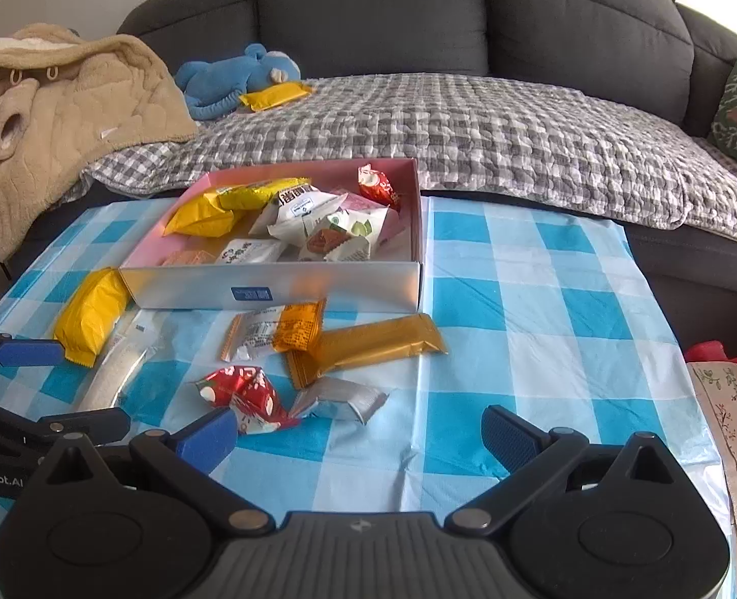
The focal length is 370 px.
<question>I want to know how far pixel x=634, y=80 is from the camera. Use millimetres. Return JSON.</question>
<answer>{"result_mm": 634}</answer>
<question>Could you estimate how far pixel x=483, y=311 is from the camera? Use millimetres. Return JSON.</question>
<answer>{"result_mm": 275}</answer>
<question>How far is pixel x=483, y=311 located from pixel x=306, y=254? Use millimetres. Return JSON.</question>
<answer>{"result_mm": 141}</answer>
